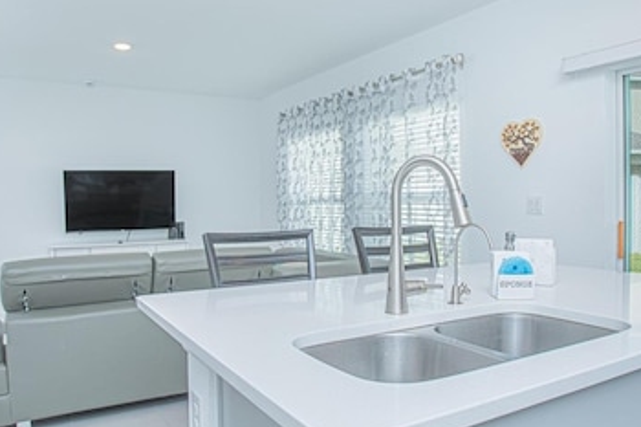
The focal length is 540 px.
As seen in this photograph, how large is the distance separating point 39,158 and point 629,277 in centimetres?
587

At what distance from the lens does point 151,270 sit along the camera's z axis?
2994 millimetres

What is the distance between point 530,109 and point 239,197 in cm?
441

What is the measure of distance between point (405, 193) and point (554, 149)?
4.33 feet

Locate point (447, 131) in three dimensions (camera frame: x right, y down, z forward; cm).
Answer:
(93, -60, 390)

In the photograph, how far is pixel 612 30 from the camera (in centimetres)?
289

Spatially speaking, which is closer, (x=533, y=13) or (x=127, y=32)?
(x=533, y=13)

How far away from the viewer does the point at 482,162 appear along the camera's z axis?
3.70m

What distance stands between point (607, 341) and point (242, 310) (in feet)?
2.99

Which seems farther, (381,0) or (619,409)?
(381,0)

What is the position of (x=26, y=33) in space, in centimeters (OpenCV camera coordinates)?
(-229, -140, 432)

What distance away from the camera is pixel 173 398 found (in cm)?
328

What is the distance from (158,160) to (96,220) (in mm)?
1024

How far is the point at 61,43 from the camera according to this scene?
457 cm

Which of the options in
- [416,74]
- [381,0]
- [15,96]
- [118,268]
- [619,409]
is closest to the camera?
[619,409]

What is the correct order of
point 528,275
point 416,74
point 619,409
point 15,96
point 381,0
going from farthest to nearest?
point 15,96, point 416,74, point 381,0, point 528,275, point 619,409

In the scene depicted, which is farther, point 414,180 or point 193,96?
point 193,96

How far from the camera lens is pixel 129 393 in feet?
9.74

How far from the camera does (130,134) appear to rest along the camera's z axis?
642 centimetres

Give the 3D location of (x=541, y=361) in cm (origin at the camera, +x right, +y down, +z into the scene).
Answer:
(42, 28, 99)

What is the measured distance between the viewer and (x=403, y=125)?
14.4ft

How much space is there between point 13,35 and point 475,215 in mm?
3832

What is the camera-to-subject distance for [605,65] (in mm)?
2897
